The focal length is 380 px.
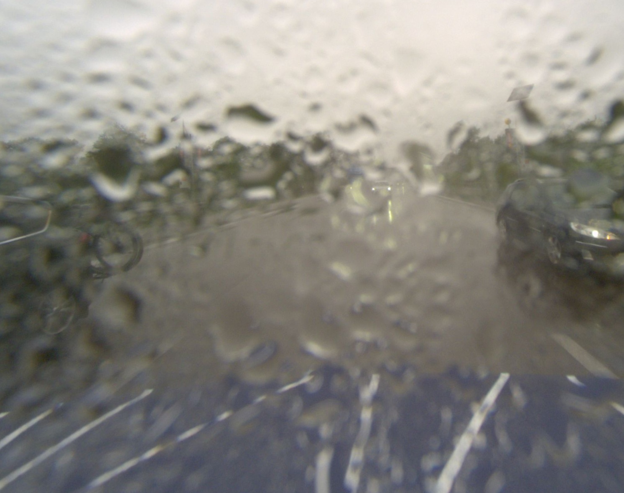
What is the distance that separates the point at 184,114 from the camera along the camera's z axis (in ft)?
72.9

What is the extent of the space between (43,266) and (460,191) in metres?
29.7

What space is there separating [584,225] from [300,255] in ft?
20.0

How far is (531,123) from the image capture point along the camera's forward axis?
61.4 ft

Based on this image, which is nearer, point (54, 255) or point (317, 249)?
point (54, 255)

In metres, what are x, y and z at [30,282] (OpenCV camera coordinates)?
(-2.61, 0.28, 4.29)

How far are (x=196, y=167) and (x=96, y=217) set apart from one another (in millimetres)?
18830

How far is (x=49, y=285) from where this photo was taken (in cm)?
490

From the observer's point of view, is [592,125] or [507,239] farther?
[592,125]

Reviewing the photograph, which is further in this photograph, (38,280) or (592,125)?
(592,125)

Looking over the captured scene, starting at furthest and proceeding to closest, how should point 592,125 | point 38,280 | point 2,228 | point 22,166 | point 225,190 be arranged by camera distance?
point 592,125 > point 225,190 > point 22,166 > point 38,280 > point 2,228

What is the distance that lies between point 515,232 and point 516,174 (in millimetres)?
18486

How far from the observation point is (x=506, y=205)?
26.5 feet

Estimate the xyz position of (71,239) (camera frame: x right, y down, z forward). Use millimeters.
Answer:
(-2871, -154, 5355)

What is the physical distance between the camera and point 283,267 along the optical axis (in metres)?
7.95

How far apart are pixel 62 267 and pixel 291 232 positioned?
8.64 m

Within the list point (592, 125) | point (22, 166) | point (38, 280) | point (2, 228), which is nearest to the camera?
point (2, 228)

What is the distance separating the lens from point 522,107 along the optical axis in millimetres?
18030

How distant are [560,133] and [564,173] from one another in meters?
56.5

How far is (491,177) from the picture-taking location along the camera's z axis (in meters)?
22.3

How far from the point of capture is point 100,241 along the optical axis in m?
5.67

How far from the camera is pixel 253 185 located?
5164 centimetres

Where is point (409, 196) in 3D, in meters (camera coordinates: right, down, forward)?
(0.82, -0.40, 2.99)
